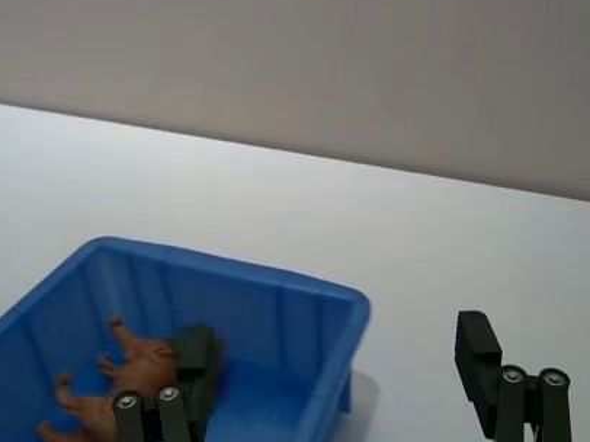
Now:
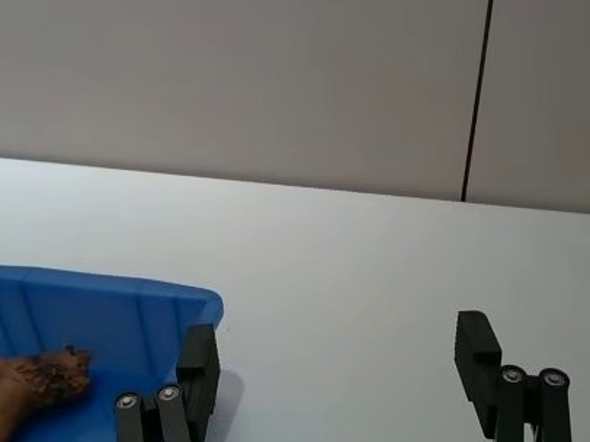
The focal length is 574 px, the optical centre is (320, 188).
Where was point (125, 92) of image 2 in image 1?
[258, 66]
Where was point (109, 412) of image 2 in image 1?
[241, 404]
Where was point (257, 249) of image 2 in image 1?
[390, 241]
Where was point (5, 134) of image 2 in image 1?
[137, 104]
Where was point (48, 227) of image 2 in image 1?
[178, 201]
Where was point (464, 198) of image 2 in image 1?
out of view
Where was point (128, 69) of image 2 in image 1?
[263, 42]
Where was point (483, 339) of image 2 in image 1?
on the gripper
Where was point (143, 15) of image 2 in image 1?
out of view
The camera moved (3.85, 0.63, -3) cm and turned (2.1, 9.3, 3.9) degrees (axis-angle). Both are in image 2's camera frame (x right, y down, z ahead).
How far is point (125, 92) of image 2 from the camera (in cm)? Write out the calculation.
Same point in image 1: (258, 66)
Lens distortion: small
Corrected for the turn = (258, 66) rotated by (-2.1, -9.3, -3.9) degrees = (154, 92)
Parallax in x = 154 - 125 = 29 px
Pixels from centre = 154 - 320 = -166 px
Depth = (focal length * move right - pixels from centre * move ahead) / parallax = (574 * 3.85 - (-166) * (-3)) / 29 = (2209.9 - 498) / 29 = 1711.9 / 29 = 59.0 cm
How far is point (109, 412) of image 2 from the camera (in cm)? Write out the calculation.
Same point in image 1: (241, 404)
Lens distortion: small
Corrected for the turn = (241, 404) rotated by (-2.1, -9.3, -3.9) degrees = (158, 445)
Parallax in x = 158 - 109 = 49 px
Pixels from centre = 158 - 320 = -162 px
Depth = (focal length * move right - pixels from centre * move ahead) / parallax = (574 * 3.85 - (-162) * (-3)) / 49 = (2209.9 - 486) / 49 = 1723.9 / 49 = 35.2 cm
